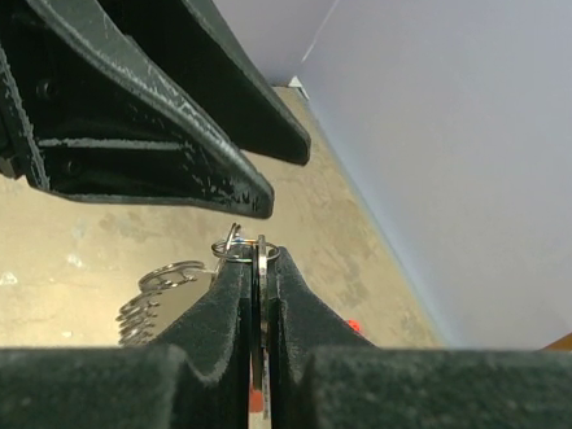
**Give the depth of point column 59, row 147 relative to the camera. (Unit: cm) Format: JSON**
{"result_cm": 16.7}

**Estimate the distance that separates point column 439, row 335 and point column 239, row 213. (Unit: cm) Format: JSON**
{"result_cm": 63.5}

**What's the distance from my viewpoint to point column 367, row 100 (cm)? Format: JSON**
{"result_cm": 85.9}

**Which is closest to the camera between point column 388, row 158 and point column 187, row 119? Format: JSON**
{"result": "point column 187, row 119"}

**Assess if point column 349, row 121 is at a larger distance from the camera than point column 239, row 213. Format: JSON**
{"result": true}

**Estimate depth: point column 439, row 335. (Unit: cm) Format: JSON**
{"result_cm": 73.7}

